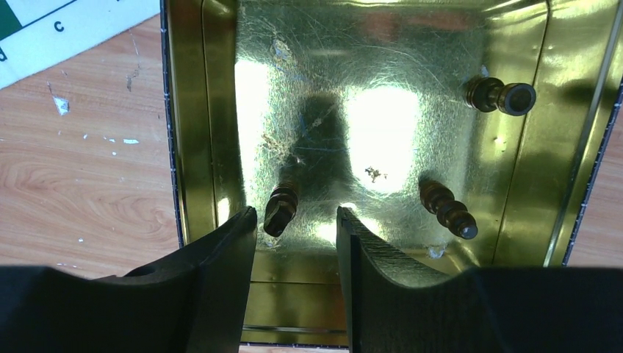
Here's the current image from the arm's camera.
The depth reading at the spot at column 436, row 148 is 175 mm.
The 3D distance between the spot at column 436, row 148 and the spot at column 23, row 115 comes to 234 mm.
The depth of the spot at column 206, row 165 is 165 mm.
